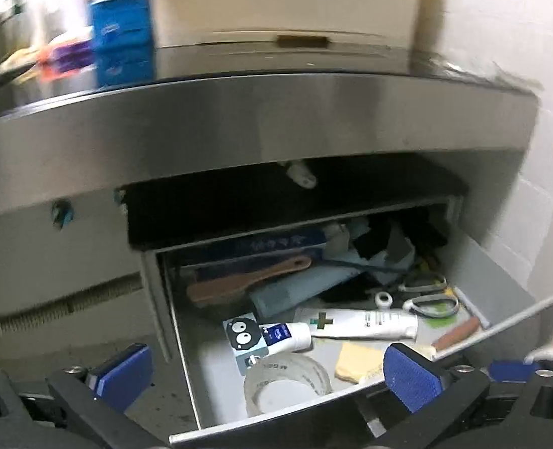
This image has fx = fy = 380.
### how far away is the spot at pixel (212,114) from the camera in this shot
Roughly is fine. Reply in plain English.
Estimated at 10 inches.

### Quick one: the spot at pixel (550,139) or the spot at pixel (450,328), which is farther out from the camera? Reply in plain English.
The spot at pixel (450,328) sits farther back.

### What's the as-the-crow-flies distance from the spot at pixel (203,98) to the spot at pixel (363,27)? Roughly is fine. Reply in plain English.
About 14 inches.

